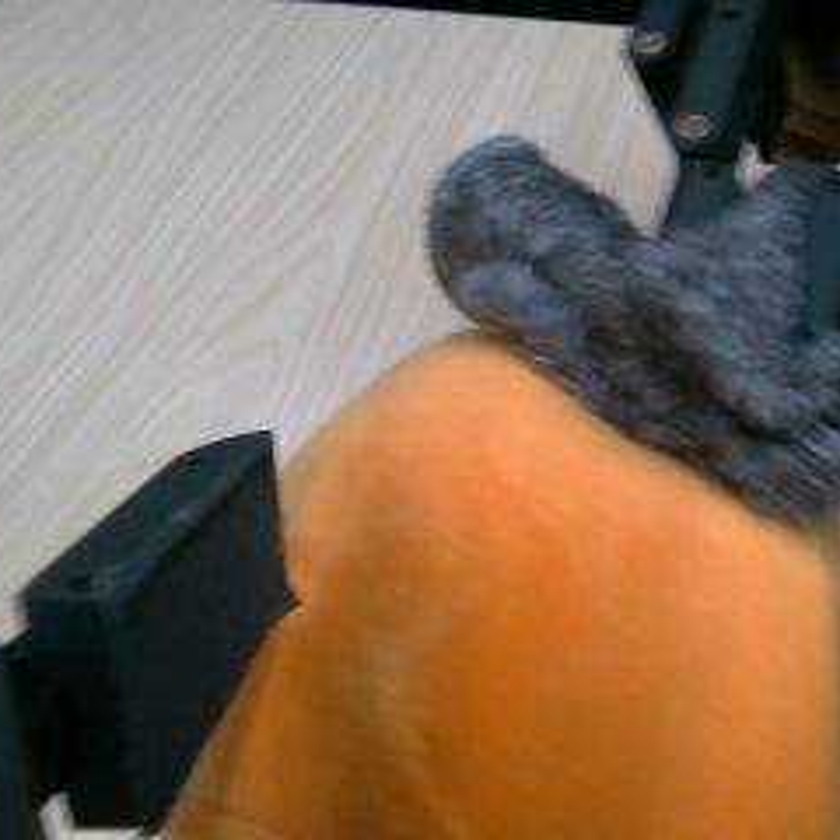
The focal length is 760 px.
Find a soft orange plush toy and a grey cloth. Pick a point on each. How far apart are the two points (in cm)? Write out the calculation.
Soft orange plush toy: pixel (579, 656), depth ≈ 11.3 cm
Grey cloth: pixel (652, 320), depth ≈ 12.1 cm
Offset in the image plane ≈ 5.3 cm
Depth offset = 12.1 - 11.3 = 0.8 cm
Straight-line distance = √(offset in the image plane² + depth offset²) = √(5.3² + 0.8²) = 5.4 cm
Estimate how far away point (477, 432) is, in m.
0.124
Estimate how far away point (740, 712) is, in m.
0.108
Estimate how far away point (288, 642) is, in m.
0.103
